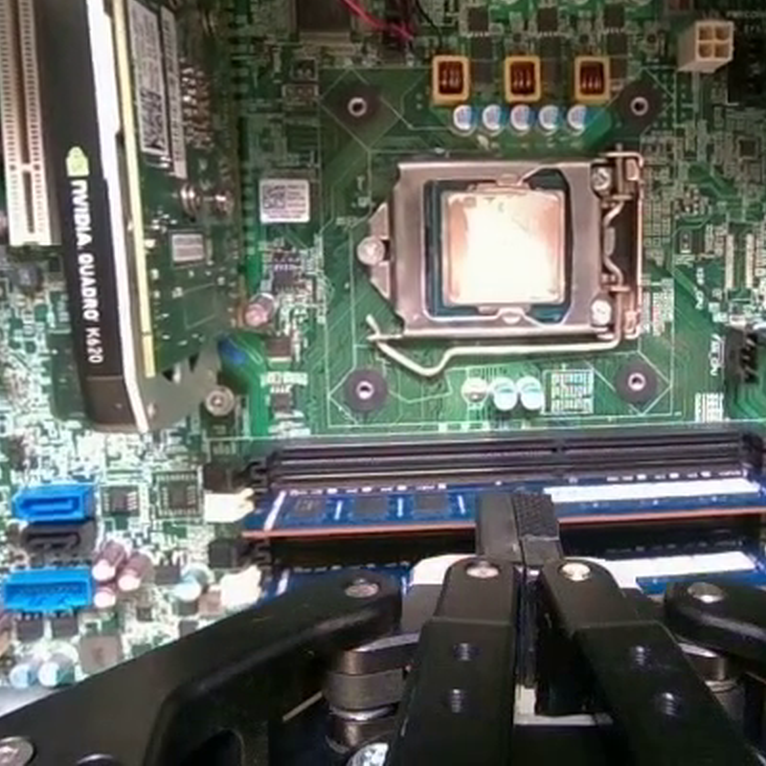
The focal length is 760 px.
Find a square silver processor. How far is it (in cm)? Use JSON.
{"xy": [504, 230], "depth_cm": 19.9}
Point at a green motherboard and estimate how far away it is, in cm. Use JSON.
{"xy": [548, 77], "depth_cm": 19.9}
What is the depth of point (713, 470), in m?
0.207
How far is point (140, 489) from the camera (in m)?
0.205
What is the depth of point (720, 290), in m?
0.210
